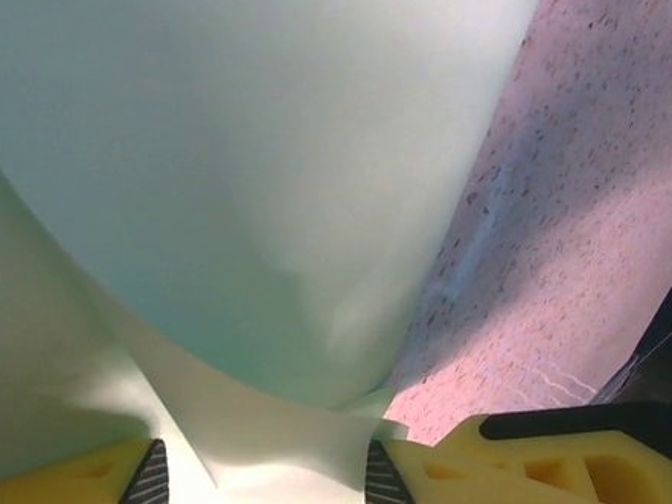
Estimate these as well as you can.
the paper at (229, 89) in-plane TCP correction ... Left 0.5cm, then up 5.8cm
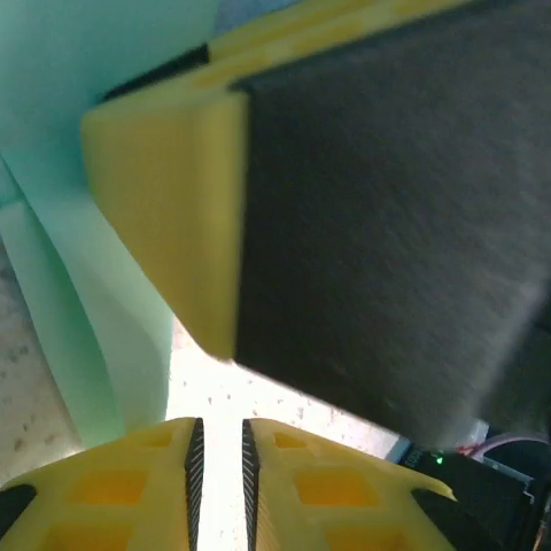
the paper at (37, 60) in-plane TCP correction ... Left 3.0cm, then up 7.1cm
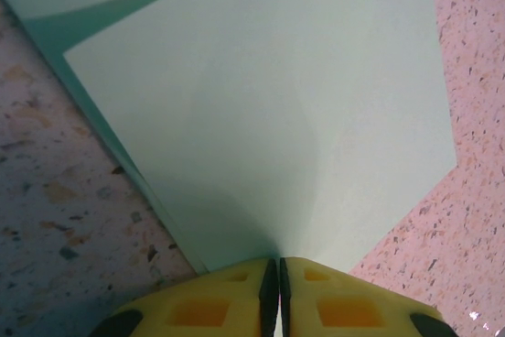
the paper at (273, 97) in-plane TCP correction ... Left 0.1cm, then up 4.5cm
